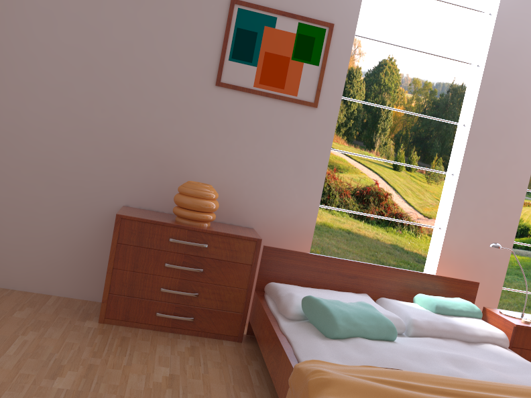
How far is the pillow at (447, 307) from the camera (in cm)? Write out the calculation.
Edge pixels: (414, 302), (480, 309)
True span ≈ 39.8 cm
Apparent span = √((480 − 414)² + (309 − 302)²) = 66 px
Focal length ≈ 590 px
Distance = focal length × true span ÷ apparent span = 590 × 39.8 ÷ 66 = 355.8 cm
